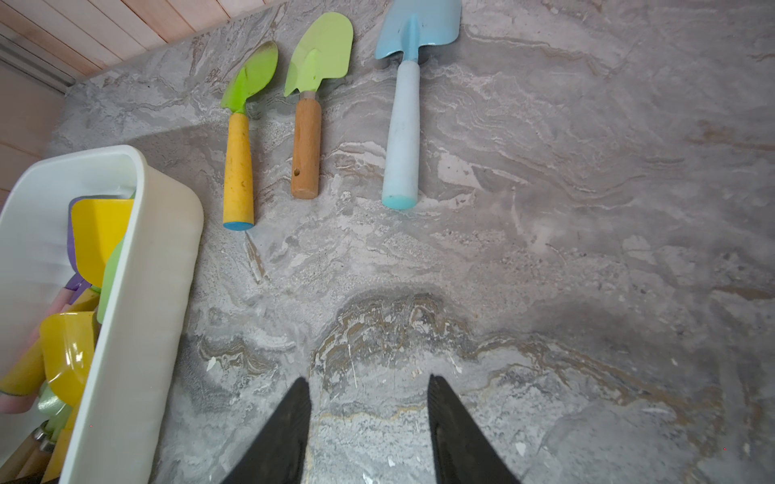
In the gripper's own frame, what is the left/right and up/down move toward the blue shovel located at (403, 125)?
20 mm right, 69 mm up

